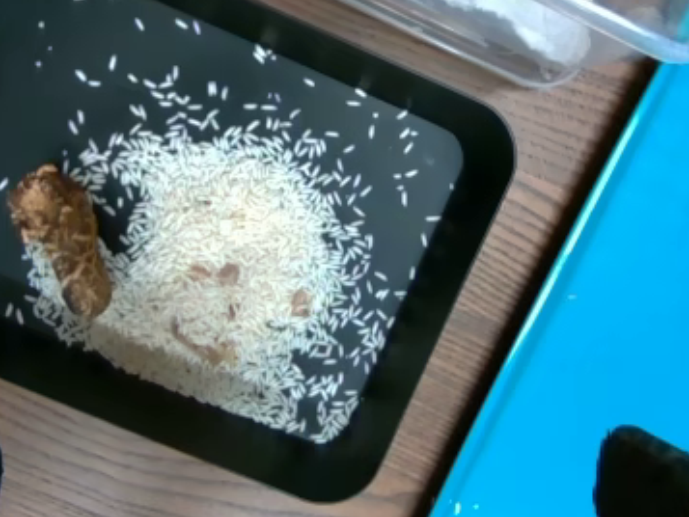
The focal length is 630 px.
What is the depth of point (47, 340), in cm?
29.8
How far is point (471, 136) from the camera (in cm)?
28.3
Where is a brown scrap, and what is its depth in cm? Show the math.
Pixel: (49, 201)
Edge pixels: (33, 175), (102, 313)
Span in the image = sqrt((102 - 33)^2 + (313 - 175)^2) = 154 px
Physical span: about 6.7 cm
Depth = focal length * physical span / span in the image = 630 * 6.7 / 154 = 27.4 cm
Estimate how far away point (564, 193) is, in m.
0.303
